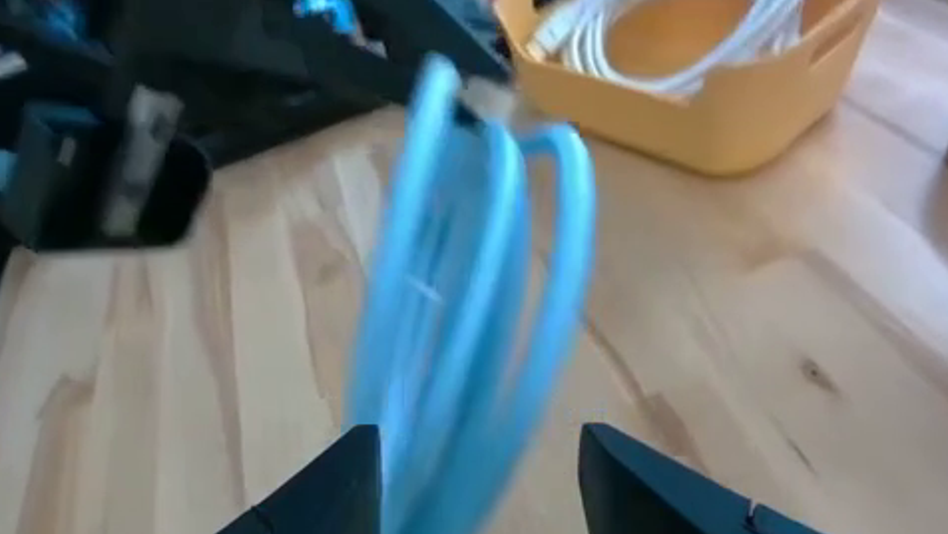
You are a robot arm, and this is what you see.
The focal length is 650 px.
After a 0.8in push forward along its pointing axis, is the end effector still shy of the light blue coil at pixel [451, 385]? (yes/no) no
